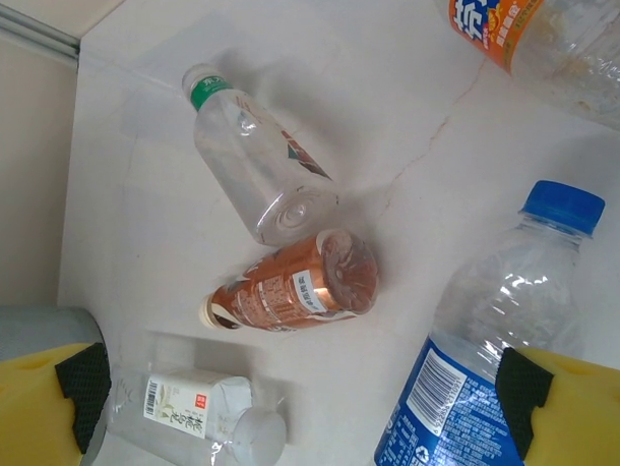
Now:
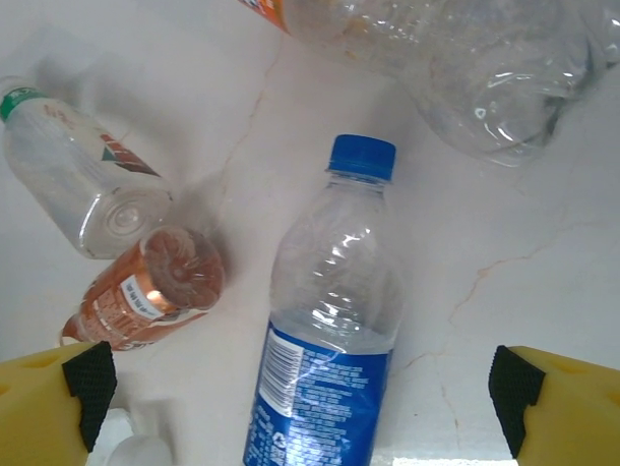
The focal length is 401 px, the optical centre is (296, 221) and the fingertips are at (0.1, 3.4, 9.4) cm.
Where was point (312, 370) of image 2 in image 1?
[471, 400]
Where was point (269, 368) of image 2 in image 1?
[424, 384]
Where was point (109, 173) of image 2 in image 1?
[293, 171]
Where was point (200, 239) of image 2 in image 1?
[362, 246]
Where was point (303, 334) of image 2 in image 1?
[469, 363]
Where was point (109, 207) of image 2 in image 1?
[288, 201]
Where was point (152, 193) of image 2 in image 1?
[324, 195]
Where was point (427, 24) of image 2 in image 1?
out of view
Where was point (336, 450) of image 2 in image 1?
out of view
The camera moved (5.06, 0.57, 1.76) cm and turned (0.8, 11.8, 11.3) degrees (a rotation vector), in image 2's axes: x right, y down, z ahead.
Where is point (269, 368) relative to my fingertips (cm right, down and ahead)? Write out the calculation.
Same point in image 1: (424, 384)
Lens distortion: small
With the camera's turn undone = (424, 384) rotated by (-0.8, -11.8, -11.3) degrees = (367, 363)
Disparity in x = 367 - 269 = 98 px
Pixels from centre = 367 - 296 = 71 px
Depth = (focal length · move right - pixels from centre · move ahead) / disparity = (401 · 5.06 - 71 · 1.76) / 98 = (2029.06 - 124.96) / 98 = 1904.1 / 98 = 19.4 cm
Right of the camera = (x - centre x) · depth / focal length = (269 - 296) · 19.4 / 401 = -1.3 cm
Down from the camera = (y - centre y) · depth / focal length = (368 - 221) · 19.4 / 401 = 7.1 cm
Offset = (right, down, depth) - fingertips = (-1.3, 7.1, 19.4) - (0.1, 3.4, 9.4) = (-1.4, 3.7, 10.0) cm
Is that point where the fingertips would close? no
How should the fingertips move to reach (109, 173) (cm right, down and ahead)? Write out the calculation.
Same point in image 1: (293, 171)
Lens distortion: small
With the camera's turn undone = (293, 171) rotated by (-0.8, -11.8, -11.3) degrees = (200, 185)
Disparity in x = 200 - 109 = 91 px
Pixels from centre = 200 - 296 = -96 px
Depth = (focal length · move right - pixels from centre · move ahead) / disparity = (401 · 5.06 - (-96) · 1.76) / 91 = (2029.06 - (-168.96)) / 91 = 2198.02 / 91 = 24.2 cm
Right of the camera = (x - centre x) · depth / focal length = (109 - 296) · 24.2 / 401 = -11.3 cm
Down from the camera = (y - centre y) · depth / focal length = (173 - 221) · 24.2 / 401 = -2.9 cm
Offset = (right, down, depth) - fingertips = (-11.3, -2.9, 24.2) - (0.1, 3.4, 9.4) = (-11.4, -6.3, 14.8) cm
Is that point where the fingertips would close? no
